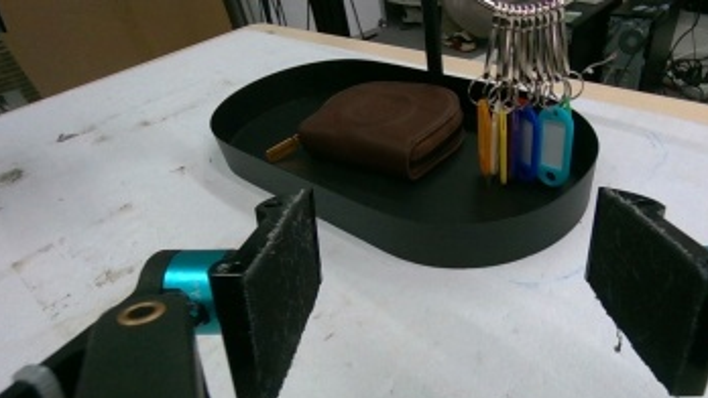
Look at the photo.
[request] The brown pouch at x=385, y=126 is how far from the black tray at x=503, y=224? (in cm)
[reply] 12.4 centimeters
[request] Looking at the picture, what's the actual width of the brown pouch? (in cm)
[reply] 10.6 centimeters
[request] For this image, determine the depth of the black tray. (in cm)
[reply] 20.8 centimeters
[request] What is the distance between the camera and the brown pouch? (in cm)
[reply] 29.1 centimeters
